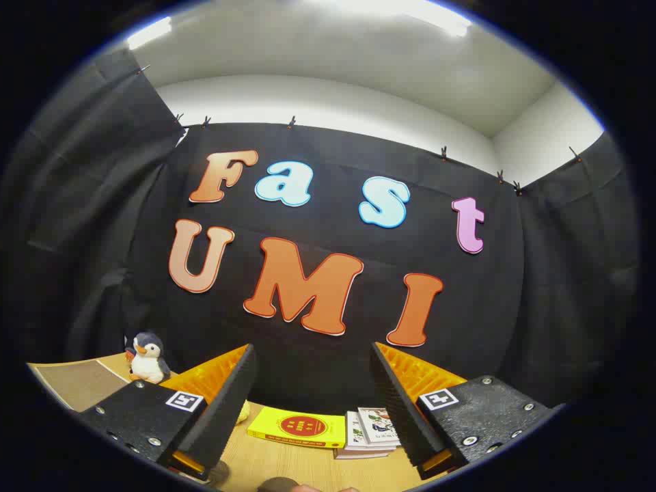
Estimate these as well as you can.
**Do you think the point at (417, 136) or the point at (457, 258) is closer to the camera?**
The point at (457, 258)

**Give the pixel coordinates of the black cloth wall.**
(316, 369)

